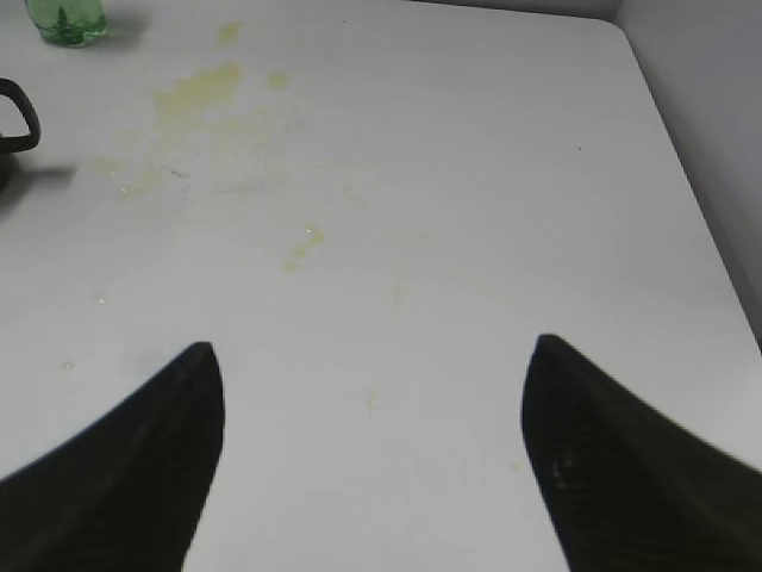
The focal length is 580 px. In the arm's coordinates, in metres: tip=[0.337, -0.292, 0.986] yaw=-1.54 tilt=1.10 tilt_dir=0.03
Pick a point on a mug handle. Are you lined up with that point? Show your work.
Mug handle: pixel (27, 142)
Spot straight below the gripper: below the picture
Gap right in the picture ≈ -0.230 m
Gap up in the picture ≈ 0.261 m
Picture right, in the arm's axes = (cos(yaw), sin(yaw)) = (cos(-1.54), sin(-1.54)) = (0.031, -1.000)
Picture up, in the arm's axes = (-sin(yaw), cos(yaw)) = (1.000, 0.031)
Move = gap right × picture right + gap up × picture up = -0.230 × (0.031, -1.000) + 0.261 × (1.000, 0.031) = (0.254, 0.238) m
Goal = tip + move = (0.337, -0.292) + (0.254, 0.238) = (0.591, -0.054) m
Length of the move = √(0.254² + 0.238²) = 0.348 m
Lined up (within 0.02 m)? 0.348 ≥ 0.02, so no
